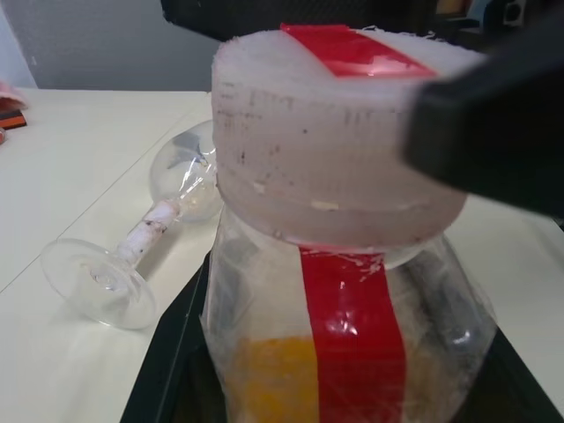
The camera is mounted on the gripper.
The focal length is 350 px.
How far is the surface at [197, 332] from where the picture was taken?
63 millimeters
In this picture, how far from the camera is the surface at [22, 20]?
699 millimeters
How far back from the lens is the surface at [192, 241]?
284 millimeters
Who's closer to the camera, the surface at [185, 367] or the surface at [104, 226]?
the surface at [185, 367]
Kindly provide the distance between the surface at [541, 256] and the surface at [197, 332].
281 millimeters
What is the depth value of the surface at [99, 408]?
182 millimeters
distance from the surface at [185, 367] to the surface at [192, 241]?
234 millimeters
